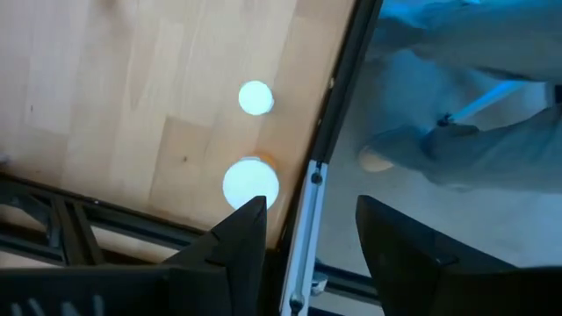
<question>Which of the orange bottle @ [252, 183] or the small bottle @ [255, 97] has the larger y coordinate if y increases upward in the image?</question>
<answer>The small bottle.</answer>
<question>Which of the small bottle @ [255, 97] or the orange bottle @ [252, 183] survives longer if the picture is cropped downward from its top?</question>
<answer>The orange bottle.</answer>
